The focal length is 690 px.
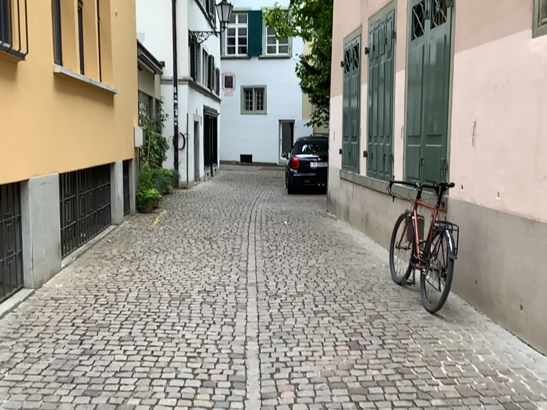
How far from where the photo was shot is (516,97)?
4.93m

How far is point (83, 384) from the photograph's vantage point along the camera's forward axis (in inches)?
159

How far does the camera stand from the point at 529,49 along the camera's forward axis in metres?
4.75

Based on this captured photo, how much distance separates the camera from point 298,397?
394 cm

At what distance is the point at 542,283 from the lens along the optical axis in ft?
14.8

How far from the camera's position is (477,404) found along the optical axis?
3.77 meters

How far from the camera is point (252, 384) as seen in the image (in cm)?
414

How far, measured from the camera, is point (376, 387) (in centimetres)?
407
